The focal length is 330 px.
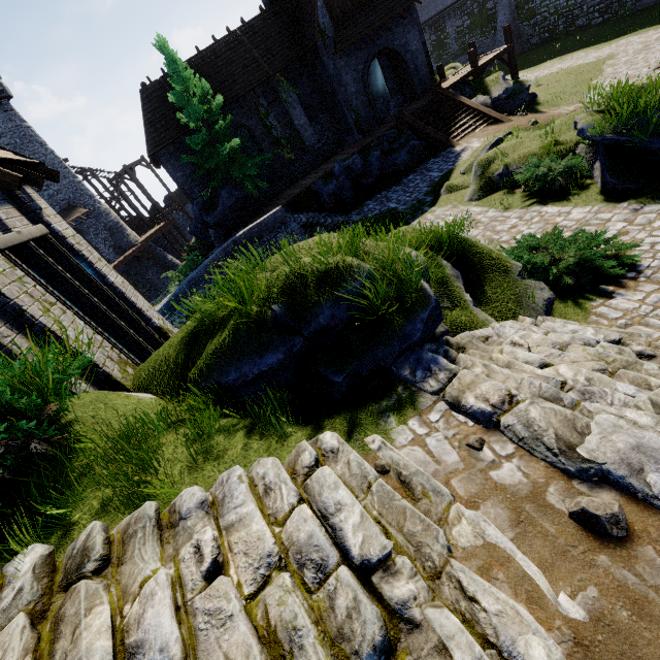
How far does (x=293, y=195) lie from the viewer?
64.5ft

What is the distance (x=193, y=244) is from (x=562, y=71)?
3189 centimetres

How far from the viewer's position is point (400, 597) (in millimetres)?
2148

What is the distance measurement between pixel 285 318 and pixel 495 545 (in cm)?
337

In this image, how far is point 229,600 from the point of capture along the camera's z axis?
2109 mm

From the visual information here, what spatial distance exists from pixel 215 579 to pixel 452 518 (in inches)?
74.1

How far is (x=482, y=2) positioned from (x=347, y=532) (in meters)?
56.5

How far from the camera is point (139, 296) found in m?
9.38

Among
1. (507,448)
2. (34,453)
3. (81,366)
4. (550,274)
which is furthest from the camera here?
(550,274)

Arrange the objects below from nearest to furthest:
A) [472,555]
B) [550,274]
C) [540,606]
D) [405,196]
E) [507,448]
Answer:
[540,606] → [472,555] → [507,448] → [550,274] → [405,196]

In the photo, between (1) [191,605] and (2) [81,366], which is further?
(2) [81,366]

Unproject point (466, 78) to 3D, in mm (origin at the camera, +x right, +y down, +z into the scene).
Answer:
(9155, -16824, 22109)

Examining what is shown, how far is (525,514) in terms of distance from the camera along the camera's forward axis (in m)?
2.56

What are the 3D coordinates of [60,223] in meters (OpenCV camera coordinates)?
(-6.45, -2.55, 7.90)

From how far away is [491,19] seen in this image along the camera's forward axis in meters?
38.8

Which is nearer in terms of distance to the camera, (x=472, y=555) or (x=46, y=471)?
(x=472, y=555)

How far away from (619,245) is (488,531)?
6.60 meters

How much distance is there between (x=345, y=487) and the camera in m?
2.95

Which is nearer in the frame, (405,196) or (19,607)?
(19,607)

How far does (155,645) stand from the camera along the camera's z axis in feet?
6.32

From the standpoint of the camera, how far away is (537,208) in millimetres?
9555

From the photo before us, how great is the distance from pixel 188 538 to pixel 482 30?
189ft

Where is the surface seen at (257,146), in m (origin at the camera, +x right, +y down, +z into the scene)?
(-5.14, -12.95, 23.34)
